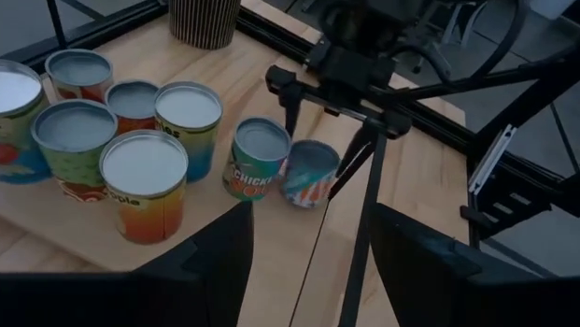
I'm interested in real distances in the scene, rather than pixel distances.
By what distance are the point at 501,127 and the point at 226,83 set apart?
557mm

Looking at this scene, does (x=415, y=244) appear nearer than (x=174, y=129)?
Yes

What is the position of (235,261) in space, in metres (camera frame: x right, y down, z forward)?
(-0.014, 0.026, 0.079)

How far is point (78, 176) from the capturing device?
275 millimetres

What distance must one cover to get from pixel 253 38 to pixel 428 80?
8.219 ft

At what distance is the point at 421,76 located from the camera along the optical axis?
2.763 m

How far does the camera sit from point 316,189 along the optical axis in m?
0.383

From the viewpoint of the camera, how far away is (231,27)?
611 mm

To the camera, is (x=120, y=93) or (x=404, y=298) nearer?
(x=404, y=298)

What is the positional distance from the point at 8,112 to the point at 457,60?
11.802ft

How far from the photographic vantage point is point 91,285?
3.4 cm

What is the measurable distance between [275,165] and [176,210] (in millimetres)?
109

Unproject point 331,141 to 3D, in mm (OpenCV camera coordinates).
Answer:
(76, -41, 563)

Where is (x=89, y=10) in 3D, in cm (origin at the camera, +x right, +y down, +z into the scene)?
(-127.0, -96.6, 189.3)

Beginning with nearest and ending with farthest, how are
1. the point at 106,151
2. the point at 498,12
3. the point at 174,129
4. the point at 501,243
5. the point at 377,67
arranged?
the point at 106,151 < the point at 174,129 < the point at 377,67 < the point at 501,243 < the point at 498,12

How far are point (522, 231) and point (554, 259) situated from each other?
221mm

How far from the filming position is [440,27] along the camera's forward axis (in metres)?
2.866

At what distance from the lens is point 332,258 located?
41.5 cm

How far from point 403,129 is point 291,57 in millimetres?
414

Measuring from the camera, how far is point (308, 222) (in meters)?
0.403

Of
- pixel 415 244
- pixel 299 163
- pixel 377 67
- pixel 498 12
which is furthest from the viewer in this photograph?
pixel 498 12

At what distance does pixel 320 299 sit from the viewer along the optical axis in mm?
374
